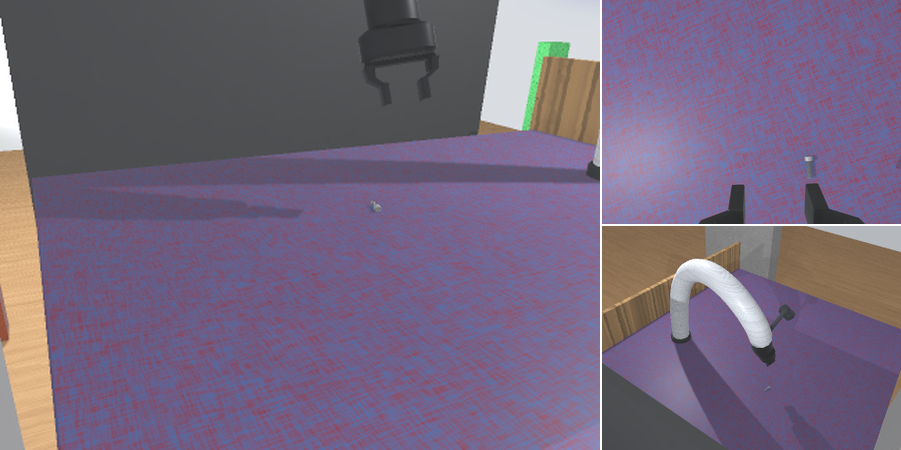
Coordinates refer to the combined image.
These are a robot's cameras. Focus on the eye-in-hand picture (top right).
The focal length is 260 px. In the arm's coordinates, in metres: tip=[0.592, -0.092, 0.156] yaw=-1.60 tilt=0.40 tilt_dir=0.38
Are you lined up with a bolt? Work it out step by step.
Bolt: at (809, 165)
Going straight down, the gripper lands at: (784, 168)
Gap right in the picture ≈ 0.030 m
Gap up in the picture ≈ 0.005 m
Picture right, in the arm's axes = (cos(yaw), sin(yaw)) = (cos(-1.60), sin(-1.60)) = (-0.029, -1.000)
Picture up, in the arm's axes = (-sin(yaw), cos(yaw)) = (1.000, -0.029)
Move = gap right × picture right + gap up × picture up = 0.030 × (-0.029, -1.000) + 0.005 × (1.000, -0.029) = (0.004, -0.030) m
Target = tip + move = (0.592, -0.092) + (0.004, -0.030) = (0.596, -0.122) m
Distance to move = √(0.004² + (-0.030)²) = 0.030 m
Lined up (within 0.02 m)? 0.030 ≥ 0.02, so no
